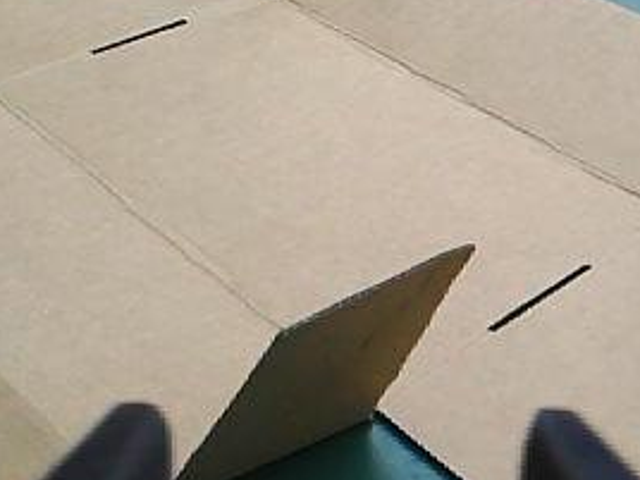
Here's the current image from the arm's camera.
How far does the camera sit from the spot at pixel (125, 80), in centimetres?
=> 58.2 cm
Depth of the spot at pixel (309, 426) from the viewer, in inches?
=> 14.9 in
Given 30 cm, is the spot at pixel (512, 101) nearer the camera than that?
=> nope
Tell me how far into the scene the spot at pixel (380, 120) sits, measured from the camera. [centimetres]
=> 56.6 cm
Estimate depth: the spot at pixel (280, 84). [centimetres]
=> 58.8 cm
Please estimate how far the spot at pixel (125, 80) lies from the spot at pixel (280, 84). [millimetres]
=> 77 mm
